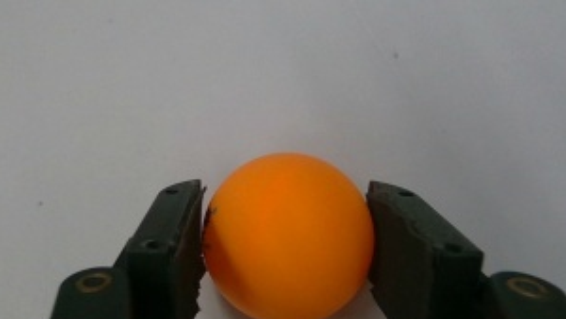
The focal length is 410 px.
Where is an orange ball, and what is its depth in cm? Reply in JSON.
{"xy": [287, 238], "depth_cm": 7.7}
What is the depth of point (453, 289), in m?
0.068
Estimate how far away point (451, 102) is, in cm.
12.4
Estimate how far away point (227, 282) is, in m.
0.083
